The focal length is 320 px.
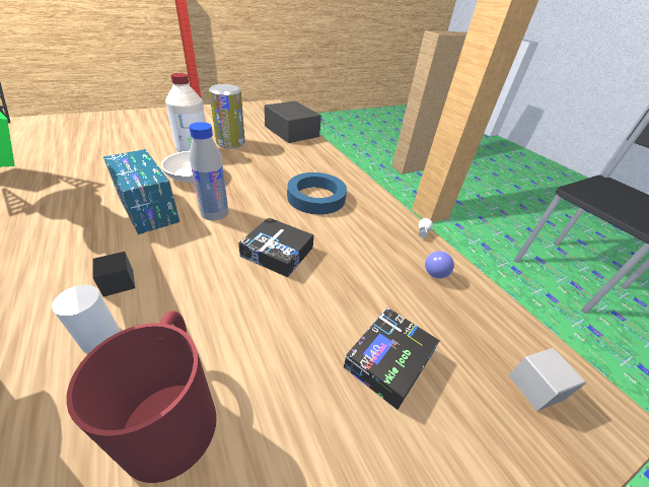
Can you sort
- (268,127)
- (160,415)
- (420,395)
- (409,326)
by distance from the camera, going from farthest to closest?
1. (268,127)
2. (409,326)
3. (420,395)
4. (160,415)

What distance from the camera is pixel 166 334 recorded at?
0.851ft

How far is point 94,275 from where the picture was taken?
373 millimetres

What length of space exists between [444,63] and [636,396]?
6.397 ft

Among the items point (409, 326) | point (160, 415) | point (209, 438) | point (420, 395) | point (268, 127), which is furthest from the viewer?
point (268, 127)

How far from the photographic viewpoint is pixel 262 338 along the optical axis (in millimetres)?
368

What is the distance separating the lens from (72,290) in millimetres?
317

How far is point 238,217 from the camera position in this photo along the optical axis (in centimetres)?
53.9

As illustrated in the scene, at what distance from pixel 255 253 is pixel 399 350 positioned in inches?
9.00

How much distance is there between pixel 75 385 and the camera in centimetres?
21.6

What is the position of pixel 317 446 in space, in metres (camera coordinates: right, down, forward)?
(-0.006, 0.184, 0.289)

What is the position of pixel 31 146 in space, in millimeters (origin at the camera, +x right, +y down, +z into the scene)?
(-607, -201, 664)

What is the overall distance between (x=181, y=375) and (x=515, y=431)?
0.33 m

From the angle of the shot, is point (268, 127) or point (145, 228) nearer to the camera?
point (145, 228)

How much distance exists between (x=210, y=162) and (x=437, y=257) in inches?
13.83

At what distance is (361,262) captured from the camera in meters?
0.48

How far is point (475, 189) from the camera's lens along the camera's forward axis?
2.39 m

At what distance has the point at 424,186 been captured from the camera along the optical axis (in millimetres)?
1944

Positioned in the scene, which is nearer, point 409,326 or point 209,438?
point 209,438

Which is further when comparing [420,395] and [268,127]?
[268,127]

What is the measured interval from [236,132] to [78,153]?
1.053 ft

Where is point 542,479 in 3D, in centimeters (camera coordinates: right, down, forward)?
(19.3, 21.0, 28.5)

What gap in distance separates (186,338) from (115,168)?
361 millimetres
